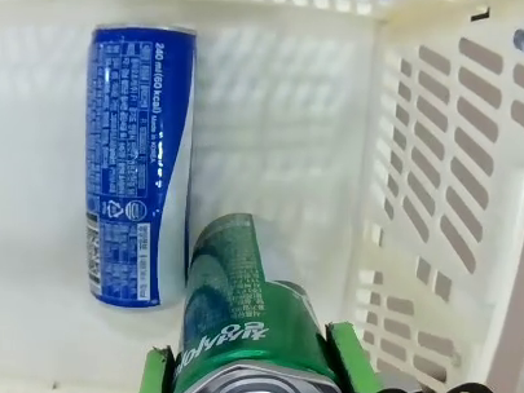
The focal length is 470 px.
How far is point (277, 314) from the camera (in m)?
0.129
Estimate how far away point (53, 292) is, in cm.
26.2
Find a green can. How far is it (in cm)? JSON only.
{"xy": [250, 335], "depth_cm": 11.7}
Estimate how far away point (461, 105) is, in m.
0.161
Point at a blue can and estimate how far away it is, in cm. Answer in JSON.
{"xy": [137, 160], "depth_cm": 20.0}
